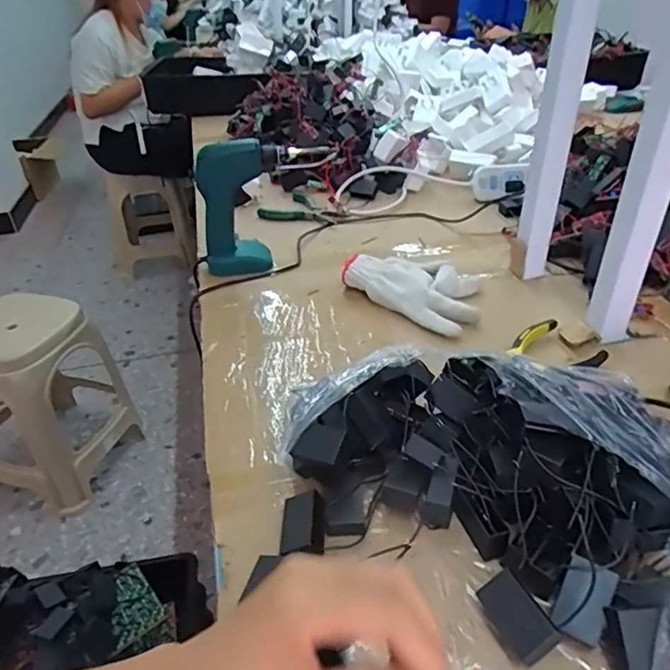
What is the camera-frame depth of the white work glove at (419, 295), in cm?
70.0
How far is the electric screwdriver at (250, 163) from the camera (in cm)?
75.1
